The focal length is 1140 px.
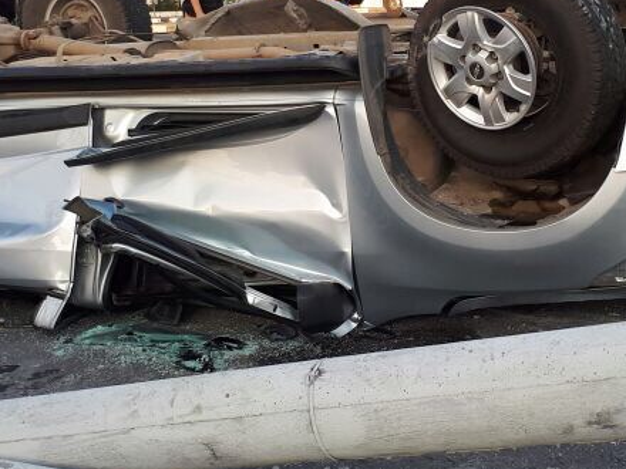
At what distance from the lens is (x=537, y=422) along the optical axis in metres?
2.18

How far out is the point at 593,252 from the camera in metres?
3.39

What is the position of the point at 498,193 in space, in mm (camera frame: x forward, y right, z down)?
(3900, 635, -140)

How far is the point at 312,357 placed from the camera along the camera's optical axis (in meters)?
3.74

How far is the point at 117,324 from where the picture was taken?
4.13 metres

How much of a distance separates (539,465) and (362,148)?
1.17 meters

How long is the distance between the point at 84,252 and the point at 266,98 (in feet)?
2.77

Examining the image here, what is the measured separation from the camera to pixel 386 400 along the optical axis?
2.30m

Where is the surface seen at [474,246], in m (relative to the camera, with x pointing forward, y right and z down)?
(3.52, 0.50, 0.04)

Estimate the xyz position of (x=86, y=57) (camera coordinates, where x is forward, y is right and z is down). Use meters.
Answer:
(4.37, -0.88, -0.68)

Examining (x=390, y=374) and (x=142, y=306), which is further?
(x=142, y=306)

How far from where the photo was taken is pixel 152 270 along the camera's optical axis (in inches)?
159

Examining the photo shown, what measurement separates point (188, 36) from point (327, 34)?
800mm

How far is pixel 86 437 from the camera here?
8.45 feet

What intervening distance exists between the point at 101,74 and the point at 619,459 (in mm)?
2210

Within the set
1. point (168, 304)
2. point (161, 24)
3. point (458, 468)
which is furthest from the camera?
point (161, 24)

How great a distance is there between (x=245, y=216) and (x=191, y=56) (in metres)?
0.69

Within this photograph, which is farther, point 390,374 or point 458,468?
point 458,468

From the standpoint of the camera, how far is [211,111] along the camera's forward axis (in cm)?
388

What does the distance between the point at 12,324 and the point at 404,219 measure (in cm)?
160

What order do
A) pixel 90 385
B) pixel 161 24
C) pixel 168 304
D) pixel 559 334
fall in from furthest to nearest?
pixel 161 24 > pixel 168 304 > pixel 90 385 > pixel 559 334

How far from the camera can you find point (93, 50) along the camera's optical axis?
4.58m

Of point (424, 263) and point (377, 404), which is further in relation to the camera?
point (424, 263)
